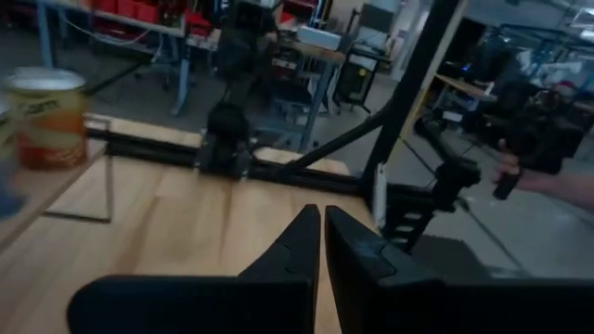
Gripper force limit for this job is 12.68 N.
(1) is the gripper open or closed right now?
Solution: The gripper looks closed, with its fingers together.
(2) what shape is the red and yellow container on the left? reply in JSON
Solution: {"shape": "cylinder"}
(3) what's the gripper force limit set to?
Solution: The gripper force limit is 12.68 N.
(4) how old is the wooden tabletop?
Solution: can't tell from a photo
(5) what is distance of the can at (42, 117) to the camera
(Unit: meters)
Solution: ~0.31 m.
